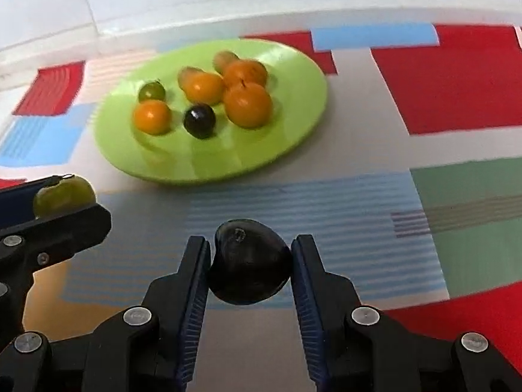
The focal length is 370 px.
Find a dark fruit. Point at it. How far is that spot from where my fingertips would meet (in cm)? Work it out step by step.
Where the fingertips would meet: pixel (253, 248), depth ~ 12.9 cm
Dark fruit: pixel (249, 269), depth ~ 10.9 cm
Forward = object depth - fingertip depth = 10.9 - 12.9 = -2.0 cm
Right of the fingertips ~ -0.1 cm
Down from the fingertips ~ 0.1 cm
Distance = sqrt(forward**2 + right**2 + down**2) = sqrt((-2.0)**2 + (-0.1)**2 + 0.1**2) = 2.0 cm
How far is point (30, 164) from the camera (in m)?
0.33
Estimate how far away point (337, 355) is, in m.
0.07
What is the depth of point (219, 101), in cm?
34.6
